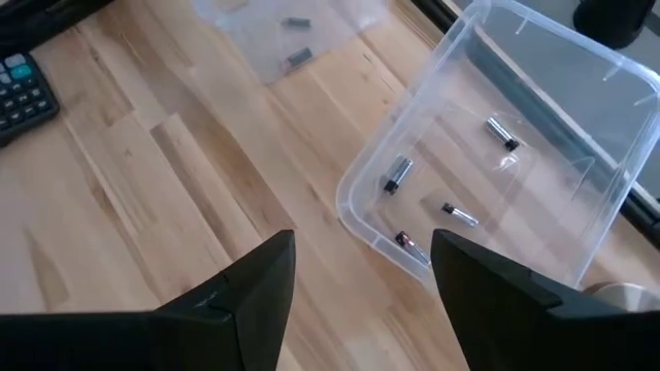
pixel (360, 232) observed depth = 26.2 cm.
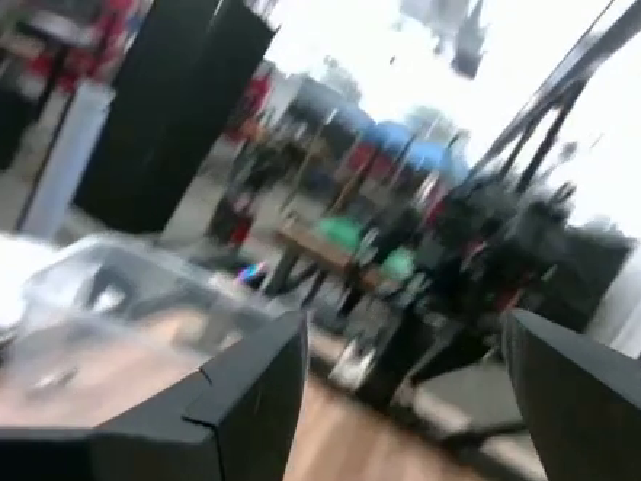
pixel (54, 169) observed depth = 230.1 cm.
